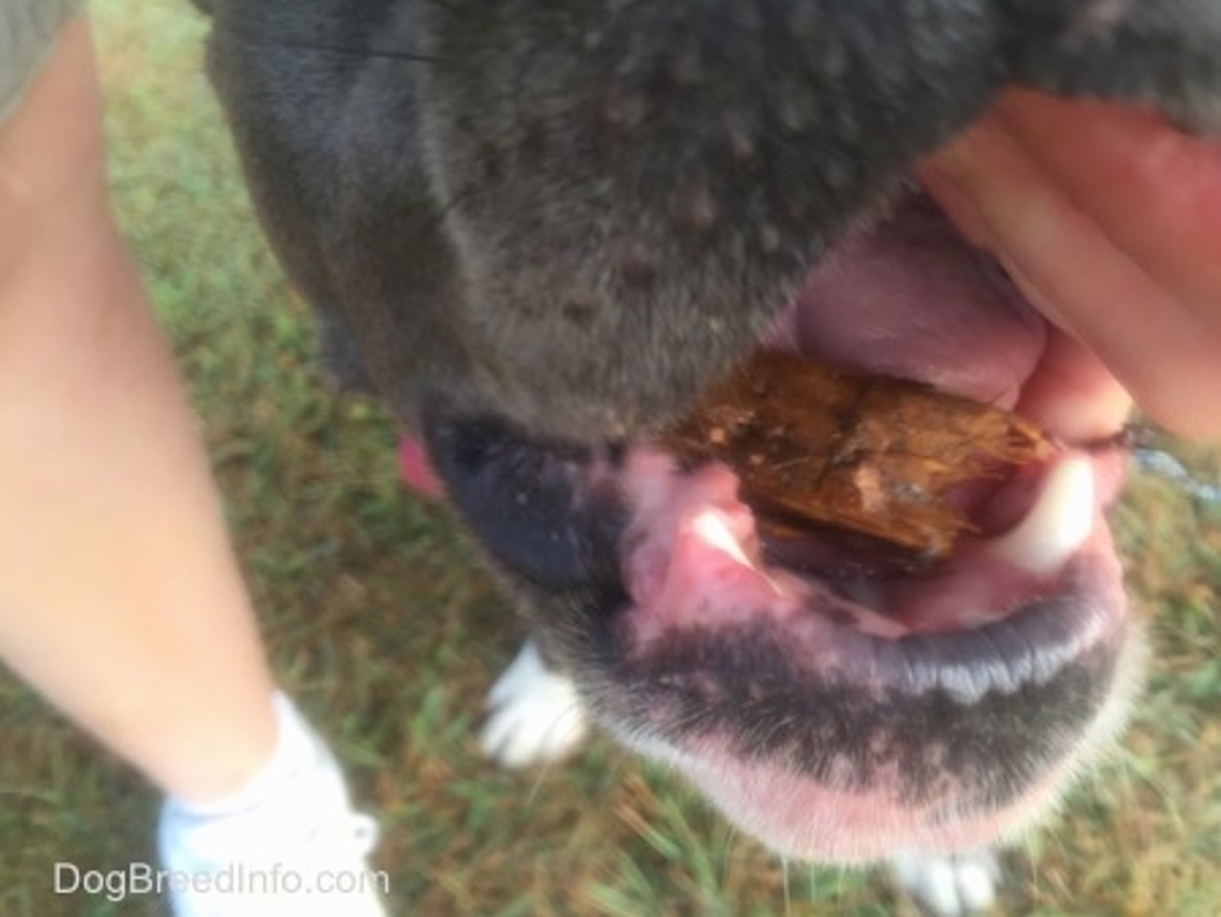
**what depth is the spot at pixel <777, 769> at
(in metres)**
1.14 m

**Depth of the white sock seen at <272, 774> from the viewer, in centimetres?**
153 cm

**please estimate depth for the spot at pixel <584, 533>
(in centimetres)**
116 cm

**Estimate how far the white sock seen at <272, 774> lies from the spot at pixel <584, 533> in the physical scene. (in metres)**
0.43 m

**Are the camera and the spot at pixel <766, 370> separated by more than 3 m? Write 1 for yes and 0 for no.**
0

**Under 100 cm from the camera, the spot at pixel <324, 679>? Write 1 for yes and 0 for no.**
0

